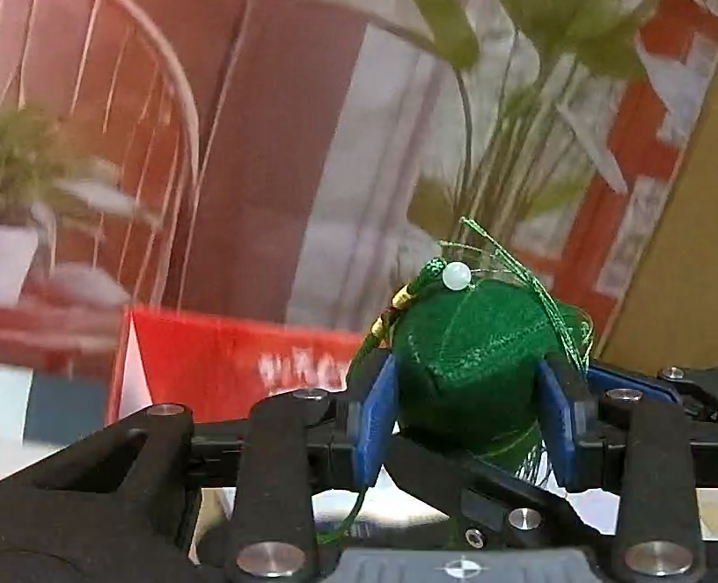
How far would I have to move to get from point (389,249) to point (298,486) in a straight line in cm? Just the number. Answer: 55.6
how far away is point (411,561) from point (162,41)
In cm, please. Just the number. Answer: 51.0
which is deeper point (32,40) or point (685,487) Answer: point (32,40)
